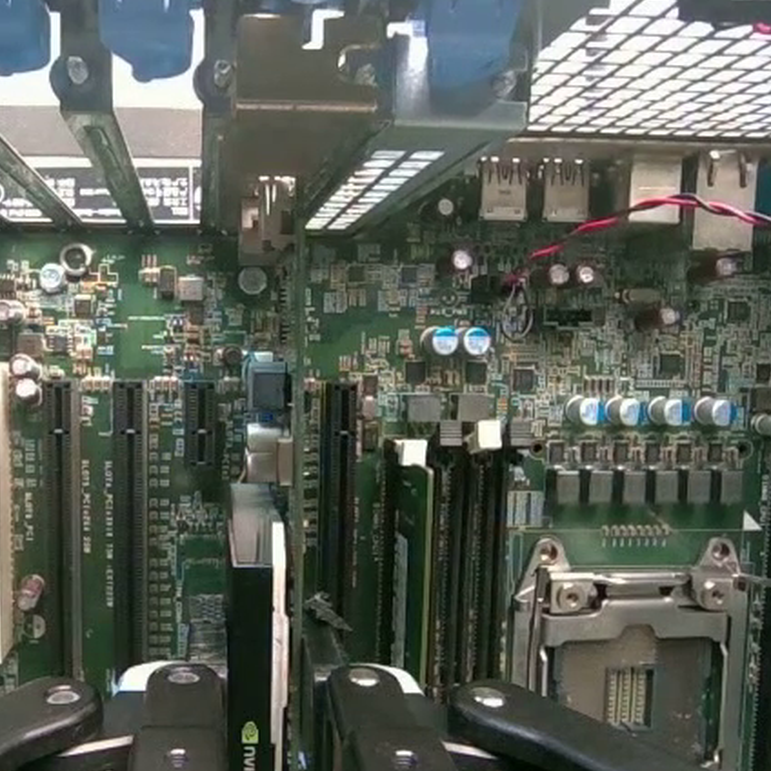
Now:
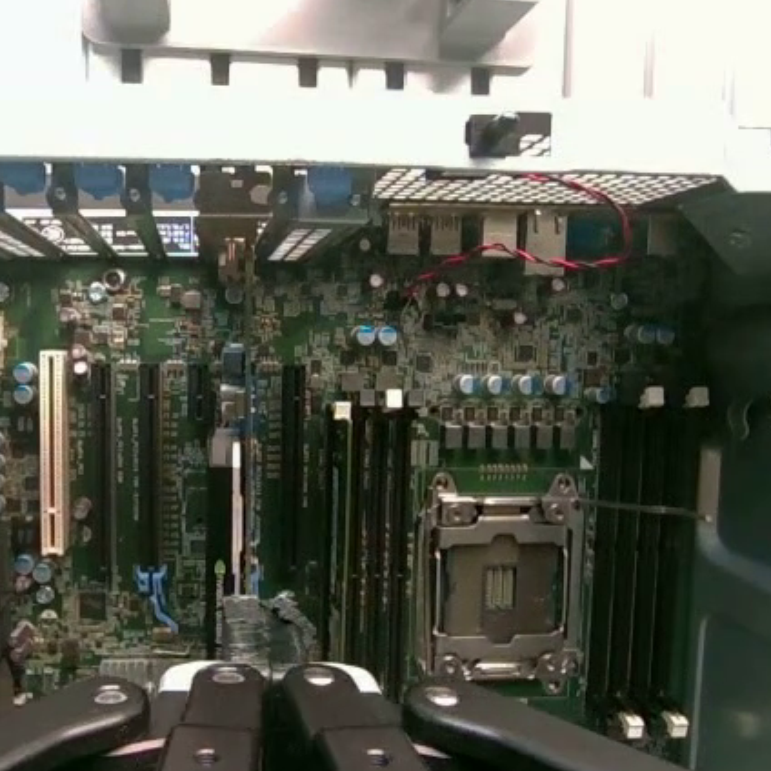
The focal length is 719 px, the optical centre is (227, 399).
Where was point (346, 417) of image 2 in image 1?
[420, 461]
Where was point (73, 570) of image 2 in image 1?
[20, 677]
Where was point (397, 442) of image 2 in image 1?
[487, 495]
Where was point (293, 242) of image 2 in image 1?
[361, 186]
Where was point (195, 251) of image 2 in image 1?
[196, 218]
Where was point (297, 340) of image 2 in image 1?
[343, 348]
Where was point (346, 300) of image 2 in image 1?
[414, 290]
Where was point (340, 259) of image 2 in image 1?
[406, 230]
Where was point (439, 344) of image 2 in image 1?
[546, 353]
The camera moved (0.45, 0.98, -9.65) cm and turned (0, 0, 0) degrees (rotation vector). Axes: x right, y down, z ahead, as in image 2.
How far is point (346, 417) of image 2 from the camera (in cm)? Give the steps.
In image 1: (420, 461)
Lens distortion: small
Corrected for the turn = (420, 461) rotated by (0, 0, 0) degrees = (420, 461)
Disparity in x = 420 - 346 = 74 px
Pixels from centre = 420 - 227 = 193 px
Depth = (focal length × move right - pixels from centre × move ahead) / disparity = (719 × 0.45 - 193 × (-9.65)) / 74 = (323.55 - (-1862.45)) / 74 = 2186 / 74 = 29.5 cm
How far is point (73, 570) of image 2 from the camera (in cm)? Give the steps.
In image 1: (20, 677)
Lens distortion: small
Corrected for the turn = (20, 677) rotated by (0, 0, 0) degrees = (20, 677)
Disparity in y = 677 - 570 = 107 px
Pixels from centre = 677 - 399 = 278 px
Depth = (focal length × move down - pixels from centre × move ahead) / disparity = (719 × 0.98 - 278 × (-9.65)) / 107 = (704.62 - (-2682.7)) / 107 = 3387.32 / 107 = 31.7 cm
